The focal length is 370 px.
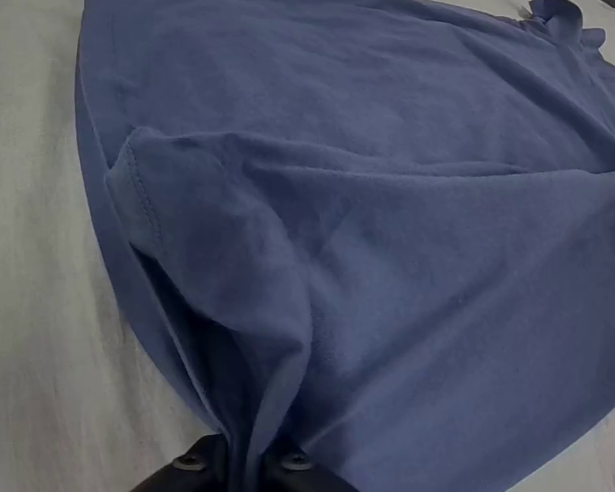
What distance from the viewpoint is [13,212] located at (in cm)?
14.1

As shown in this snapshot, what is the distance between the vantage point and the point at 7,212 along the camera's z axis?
0.140 meters

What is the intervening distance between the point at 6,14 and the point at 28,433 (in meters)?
0.399

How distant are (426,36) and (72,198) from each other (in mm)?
283

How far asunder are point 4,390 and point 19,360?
0.014 m

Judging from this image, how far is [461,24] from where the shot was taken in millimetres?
297

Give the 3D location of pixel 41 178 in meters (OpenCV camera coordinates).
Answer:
(-0.130, -0.037, 0.153)

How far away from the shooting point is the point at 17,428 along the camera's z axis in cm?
10.0

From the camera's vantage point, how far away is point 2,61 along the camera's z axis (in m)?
0.203

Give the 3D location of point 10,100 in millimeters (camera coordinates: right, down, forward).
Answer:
(-187, -101, 180)

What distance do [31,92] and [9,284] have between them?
0.141m

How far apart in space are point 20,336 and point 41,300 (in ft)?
0.057

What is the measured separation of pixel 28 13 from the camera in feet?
0.814

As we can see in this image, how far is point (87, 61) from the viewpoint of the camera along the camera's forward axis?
0.177 meters

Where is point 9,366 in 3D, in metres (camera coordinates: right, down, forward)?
(-0.115, 0.047, 0.110)

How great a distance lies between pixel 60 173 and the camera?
15.6 cm

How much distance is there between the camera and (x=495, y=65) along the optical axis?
27.8cm
